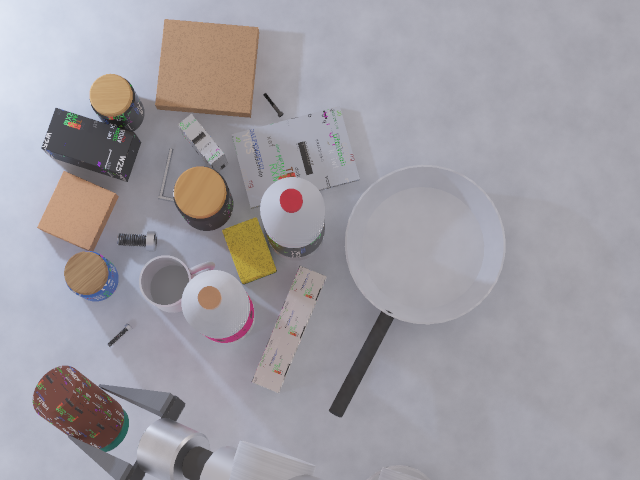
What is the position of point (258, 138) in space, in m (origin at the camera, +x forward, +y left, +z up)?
(2.061, 0.094, 0.155)

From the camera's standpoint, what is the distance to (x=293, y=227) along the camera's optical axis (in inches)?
70.59

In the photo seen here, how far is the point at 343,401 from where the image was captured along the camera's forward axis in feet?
6.398

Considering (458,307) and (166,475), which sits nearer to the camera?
(166,475)

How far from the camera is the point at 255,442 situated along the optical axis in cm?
201.4

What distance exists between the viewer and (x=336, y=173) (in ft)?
6.738

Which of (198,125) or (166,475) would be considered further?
(198,125)

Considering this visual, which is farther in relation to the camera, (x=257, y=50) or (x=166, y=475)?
(x=257, y=50)

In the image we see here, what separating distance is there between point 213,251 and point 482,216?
1.352 feet

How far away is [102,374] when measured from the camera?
2.027 metres

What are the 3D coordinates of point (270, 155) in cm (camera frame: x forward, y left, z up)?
(205.7, 7.6, 12.9)

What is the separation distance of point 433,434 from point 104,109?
26.89 inches

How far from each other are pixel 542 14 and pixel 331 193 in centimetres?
43.4

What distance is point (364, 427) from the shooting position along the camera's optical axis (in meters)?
2.016

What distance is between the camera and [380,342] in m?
1.986

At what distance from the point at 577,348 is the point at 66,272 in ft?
2.521

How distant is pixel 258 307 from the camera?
80.31 inches

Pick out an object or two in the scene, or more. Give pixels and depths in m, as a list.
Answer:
- bolt (139,240): 2.031 m
- box (78,211): 2.026 m
